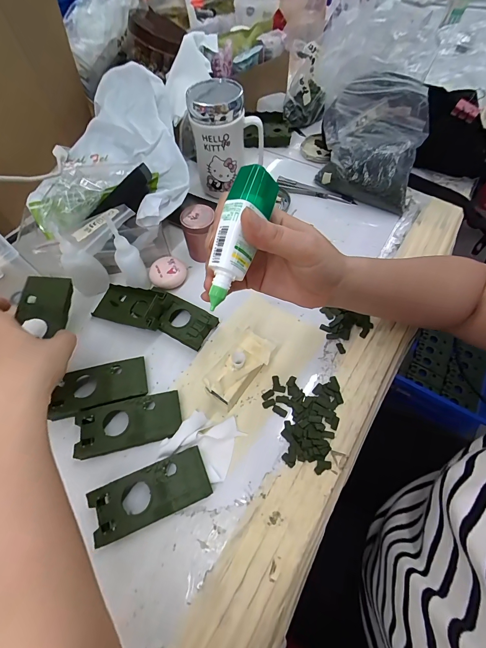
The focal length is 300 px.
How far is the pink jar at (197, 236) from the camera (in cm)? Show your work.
Edges: (204, 204), (194, 261)
Physical size ≈ 7.8 cm
Apparent size = √((204 − 194)² + (261 − 204)²) = 58 px
Distance = focal length × physical size ÷ apparent size = 300 × 7.8 ÷ 58 = 40.3 cm
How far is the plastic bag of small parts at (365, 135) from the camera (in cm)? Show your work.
Edges: (397, 73), (354, 199)
Physical size ≈ 19.9 cm
Apparent size = √((397 − 354)² + (199 − 73)²) = 133 px
Distance = focal length × physical size ÷ apparent size = 300 × 19.9 ÷ 133 = 44.9 cm
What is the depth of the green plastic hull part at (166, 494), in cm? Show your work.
Edges: (94, 532), (208, 477)
Physical size ≈ 11.8 cm
Apparent size = √((208 − 94)² + (532 − 477)²) = 127 px
Distance = focal length × physical size ÷ apparent size = 300 × 11.8 ÷ 127 = 27.9 cm
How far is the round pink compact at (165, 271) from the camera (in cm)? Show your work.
Edges: (148, 273), (187, 273)
Physical size ≈ 5.2 cm
Apparent size = 187 − 148 = 39 px
Distance = focal length × physical size ÷ apparent size = 300 × 5.2 ÷ 39 = 40.0 cm
